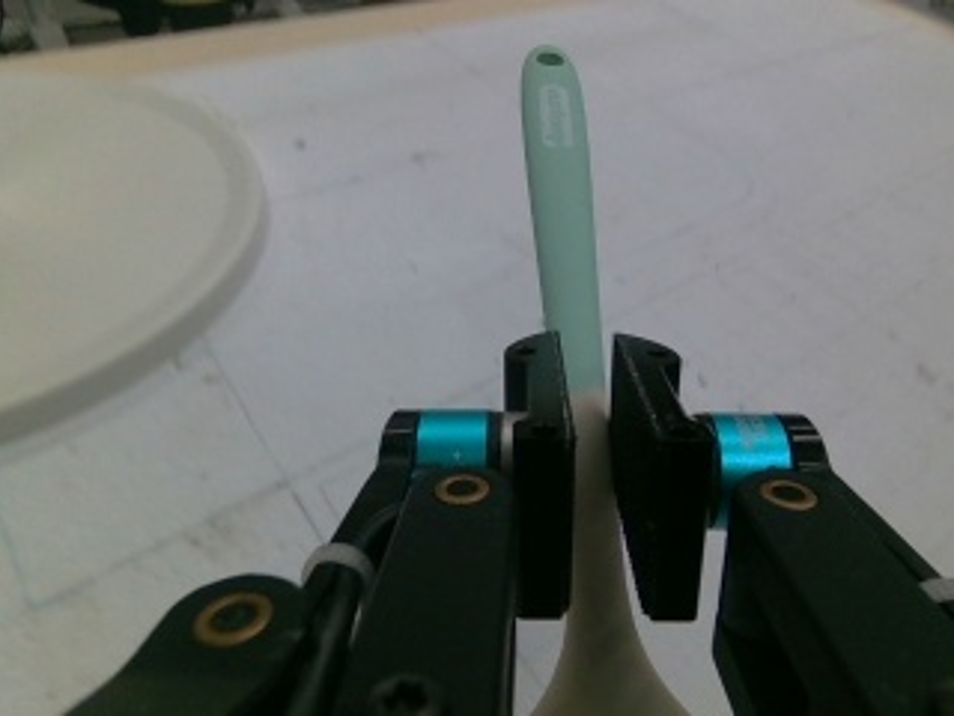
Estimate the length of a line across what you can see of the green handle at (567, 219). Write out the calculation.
Physical span ≈ 1.2 cm
Endpoints: (534, 222), (590, 218)
Apparent span = √((590 − 534)² + (222 − 218)²) = 56 px
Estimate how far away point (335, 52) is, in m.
0.37
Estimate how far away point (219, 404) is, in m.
0.20
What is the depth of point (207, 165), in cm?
26.0
